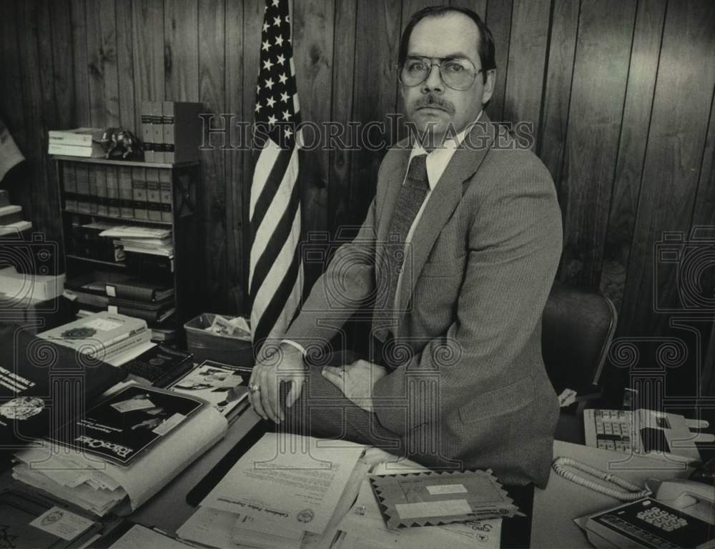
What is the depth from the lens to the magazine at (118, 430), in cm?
111.2
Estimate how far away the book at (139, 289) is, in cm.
317.0
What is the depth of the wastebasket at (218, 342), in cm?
290.0
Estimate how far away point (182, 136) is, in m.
3.068
